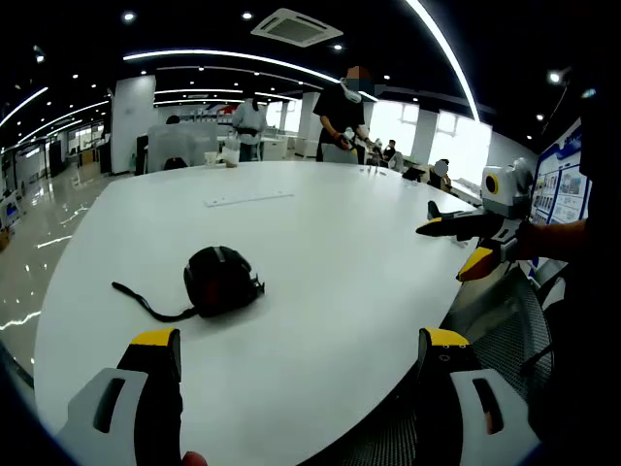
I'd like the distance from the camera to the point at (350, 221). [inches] Looks like 22.6 inches.
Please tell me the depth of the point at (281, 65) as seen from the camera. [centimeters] That's 396.7 centimeters.
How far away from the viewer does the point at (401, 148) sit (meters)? Roughly 5.259 meters from the viewpoint.
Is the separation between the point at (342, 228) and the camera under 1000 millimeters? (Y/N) Y.
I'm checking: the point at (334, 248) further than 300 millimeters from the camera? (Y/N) Y.
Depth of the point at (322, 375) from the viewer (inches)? I'd say 7.6 inches.
